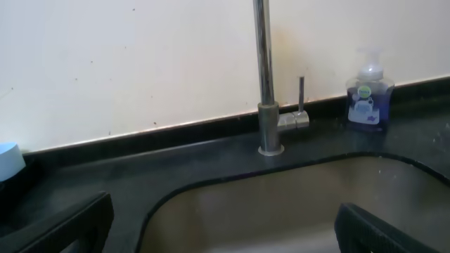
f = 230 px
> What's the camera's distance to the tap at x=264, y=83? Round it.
It's about 16 inches away.
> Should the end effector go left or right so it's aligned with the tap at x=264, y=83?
I'm going with right.
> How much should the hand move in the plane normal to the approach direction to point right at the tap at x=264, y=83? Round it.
You'd move 3 inches to the right and 2 inches down.
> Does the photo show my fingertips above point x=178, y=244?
Yes.
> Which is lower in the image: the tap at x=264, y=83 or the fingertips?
The fingertips are lower in the image.
